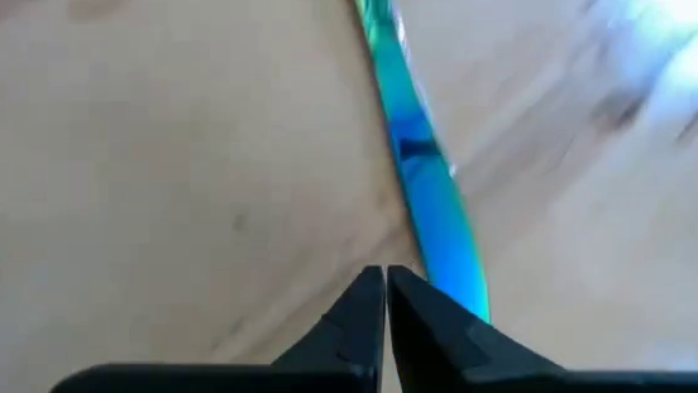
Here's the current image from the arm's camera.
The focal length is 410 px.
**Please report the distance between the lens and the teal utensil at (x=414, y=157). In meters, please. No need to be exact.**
roughly 0.12 meters

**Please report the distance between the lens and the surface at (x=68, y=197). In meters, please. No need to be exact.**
roughly 0.09 meters

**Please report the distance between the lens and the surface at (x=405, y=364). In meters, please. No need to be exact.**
roughly 0.07 meters

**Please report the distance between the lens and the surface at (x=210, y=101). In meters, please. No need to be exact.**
roughly 0.10 meters

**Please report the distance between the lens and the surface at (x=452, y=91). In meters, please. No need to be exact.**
roughly 0.13 meters

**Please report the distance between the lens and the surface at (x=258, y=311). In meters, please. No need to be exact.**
roughly 0.11 meters

